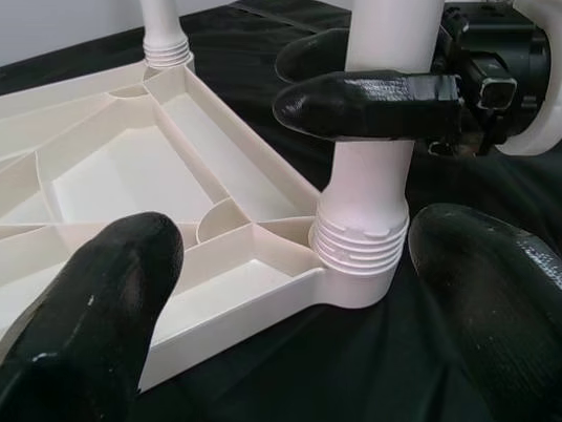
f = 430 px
The distance from the camera to the socket at (361, 254) is 20.4 centimetres.
From the socket at (361, 254) to the spot at (537, 262) it is 13.5 centimetres.
The spot at (341, 214) has a depth from the camera of 20.8 centimetres.
Between the spot at (537, 262) and the spot at (51, 133), the greater distance from the camera belongs to the spot at (51, 133).
